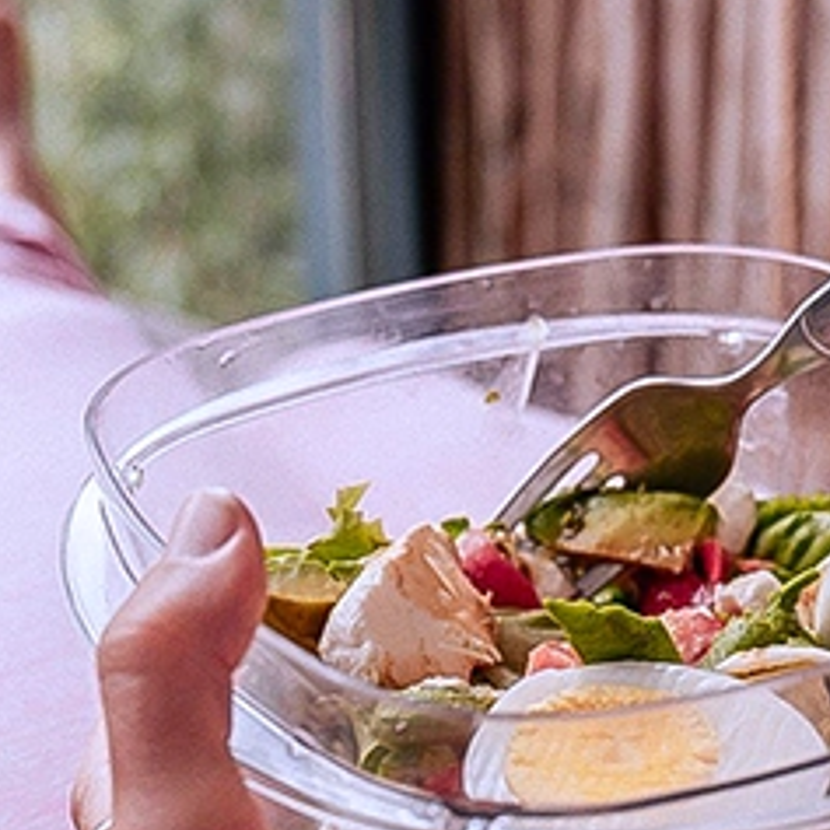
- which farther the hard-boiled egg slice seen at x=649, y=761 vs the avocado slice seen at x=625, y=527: the avocado slice
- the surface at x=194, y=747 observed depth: 388mm
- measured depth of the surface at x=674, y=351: 578mm
